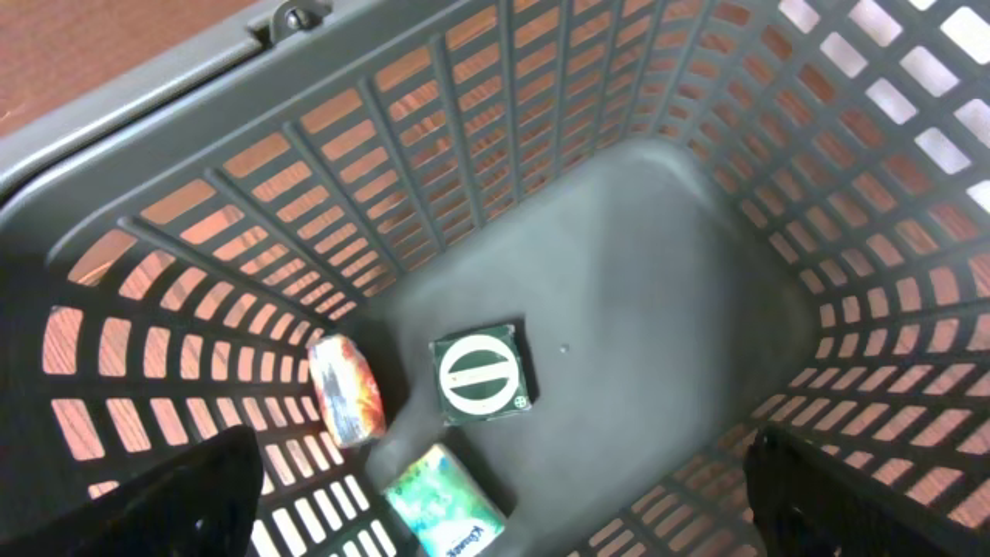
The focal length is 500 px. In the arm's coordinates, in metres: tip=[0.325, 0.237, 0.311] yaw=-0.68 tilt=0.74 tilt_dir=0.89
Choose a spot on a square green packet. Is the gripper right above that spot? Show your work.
Square green packet: at (480, 373)
Spot straight below the gripper: (494, 432)
Error right in the picture ~ -0.011 m
Error up in the picture ~ 0.042 m
Picture right, in the arm's axes = (cos(yaw), sin(yaw)) = (cos(-0.68), sin(-0.68)) = (0.778, -0.629)
Picture up, in the arm's axes = (-sin(yaw), cos(yaw)) = (0.629, 0.778)
Move = error right * picture right + error up * picture up = -0.011 * (0.778, -0.629) + 0.042 * (0.629, 0.778) = (0.018, 0.040) m
Goal = tip + move = (0.325, 0.237) + (0.018, 0.040) = (0.343, 0.277) m
Length of the move = sqrt(0.018**2 + 0.040**2) = 0.044 m
Lined up (within 0.02 m)? 0.044 >= 0.02, so no
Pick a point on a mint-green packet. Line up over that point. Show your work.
Mint-green packet: at (452, 517)
Spot straight below the gripper: (494, 432)
Error right in the picture ~ -0.028 m
Error up in the picture ~ -0.055 m
Picture right, in the arm's axes = (cos(yaw), sin(yaw)) = (cos(-0.68), sin(-0.68)) = (0.778, -0.629)
Picture up, in the arm's axes = (-sin(yaw), cos(yaw)) = (0.629, 0.778)
Move = error right * picture right + error up * picture up = -0.028 * (0.778, -0.629) + (-0.055) * (0.629, 0.778) = (-0.056, -0.025) m
Goal = tip + move = (0.325, 0.237) + (-0.056, -0.025) = (0.269, 0.212) m
Length of the move = sqrt((-0.056)**2 + (-0.025)**2) = 0.061 m
Already lined up (within 0.02 m)? 0.061 >= 0.02, so no
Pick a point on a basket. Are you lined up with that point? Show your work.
Basket: at (730, 146)
Spot straight below the gripper: (494, 432)
Error right in the picture ~ 0.179 m
Error up in the picture ~ 0.211 m
Picture right, in the arm's axes = (cos(yaw), sin(yaw)) = (cos(-0.68), sin(-0.68)) = (0.778, -0.629)
Picture up, in the arm's axes = (-sin(yaw), cos(yaw)) = (0.629, 0.778)
Move = error right * picture right + error up * picture up = 0.179 * (0.778, -0.629) + 0.211 * (0.629, 0.778) = (0.272, 0.052) m
Goal = tip + move = (0.325, 0.237) + (0.272, 0.052) = (0.597, 0.289) m
Length of the move = sqrt(0.272**2 + 0.052**2) = 0.277 m
Lined up (within 0.02 m)? 0.277 >= 0.02, so no
